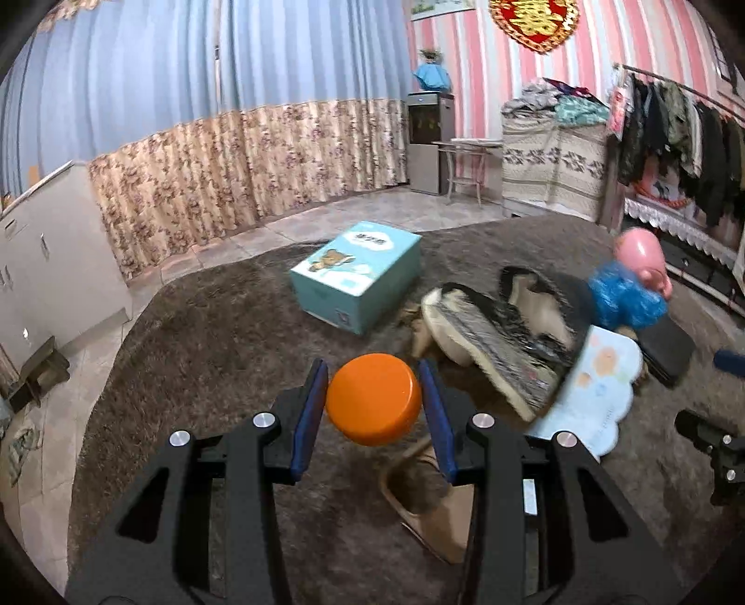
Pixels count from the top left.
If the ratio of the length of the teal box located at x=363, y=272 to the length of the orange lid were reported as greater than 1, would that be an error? no
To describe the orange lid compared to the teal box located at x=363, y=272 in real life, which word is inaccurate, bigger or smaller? bigger
